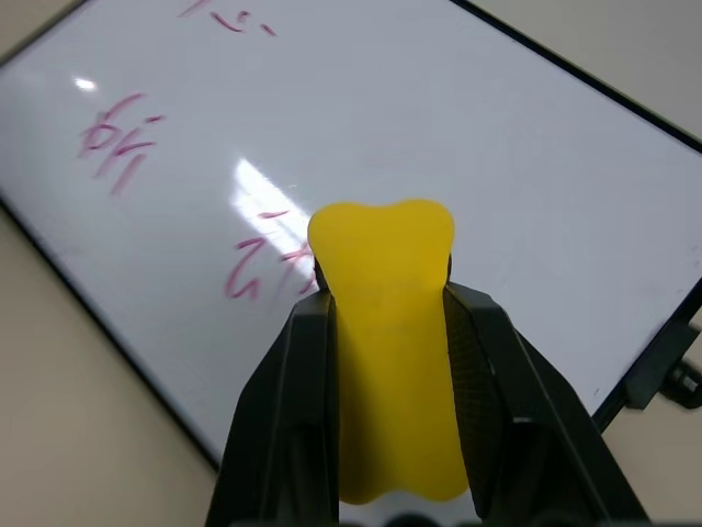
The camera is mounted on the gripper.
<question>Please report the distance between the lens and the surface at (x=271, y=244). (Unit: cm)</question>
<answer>I'd estimate 15.7 cm.</answer>
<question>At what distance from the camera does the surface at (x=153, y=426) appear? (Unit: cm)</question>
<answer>About 14.2 cm.</answer>
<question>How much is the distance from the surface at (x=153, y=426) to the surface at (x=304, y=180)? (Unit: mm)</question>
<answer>~100 mm</answer>
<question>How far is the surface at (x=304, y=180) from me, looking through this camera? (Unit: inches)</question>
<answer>Estimated at 6.4 in.</answer>
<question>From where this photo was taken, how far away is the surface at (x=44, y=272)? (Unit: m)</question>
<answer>It's 0.161 m away.</answer>
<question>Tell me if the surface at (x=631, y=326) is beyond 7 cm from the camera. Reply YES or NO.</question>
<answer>YES</answer>
